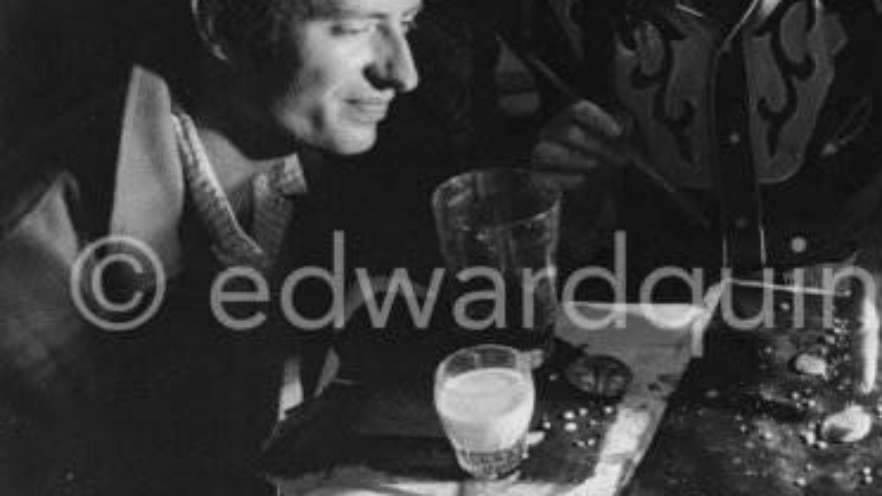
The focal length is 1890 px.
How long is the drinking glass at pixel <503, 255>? 0.15 m
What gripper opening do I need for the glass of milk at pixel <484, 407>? 0.07 m
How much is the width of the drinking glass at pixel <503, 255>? 0.09 m
